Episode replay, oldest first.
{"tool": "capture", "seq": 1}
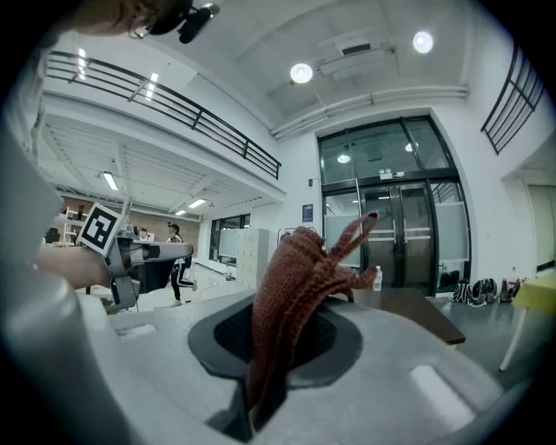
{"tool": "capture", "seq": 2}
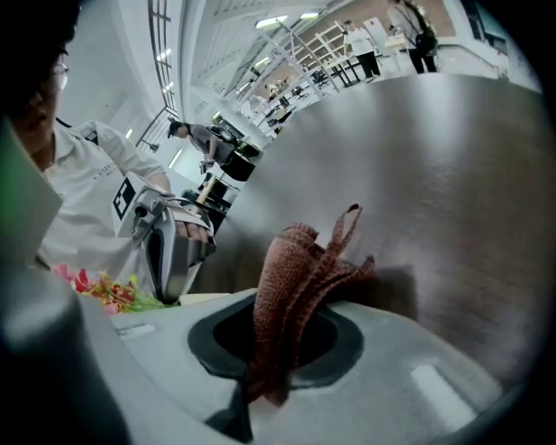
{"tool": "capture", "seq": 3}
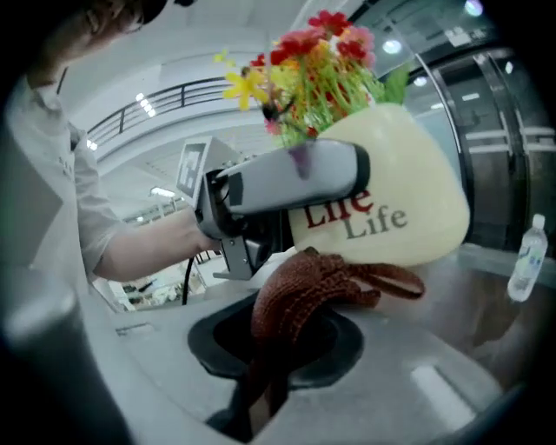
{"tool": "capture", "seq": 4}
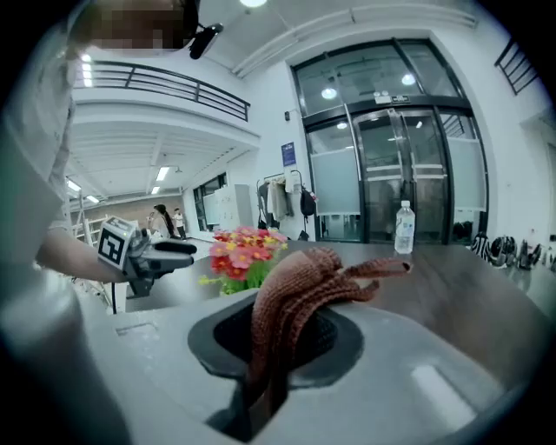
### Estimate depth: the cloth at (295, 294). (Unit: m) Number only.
0.08

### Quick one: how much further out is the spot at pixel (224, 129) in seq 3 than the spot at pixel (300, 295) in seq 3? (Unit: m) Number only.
1.59

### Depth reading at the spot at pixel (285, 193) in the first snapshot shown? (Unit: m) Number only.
3.66

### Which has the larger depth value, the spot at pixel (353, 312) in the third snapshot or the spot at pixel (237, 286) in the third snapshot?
spot at pixel (237, 286) in the third snapshot

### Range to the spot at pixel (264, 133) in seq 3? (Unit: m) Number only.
2.49

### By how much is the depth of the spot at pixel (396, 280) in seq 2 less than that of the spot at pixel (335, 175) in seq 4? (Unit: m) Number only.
2.20

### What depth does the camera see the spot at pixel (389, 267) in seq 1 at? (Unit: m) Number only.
2.21

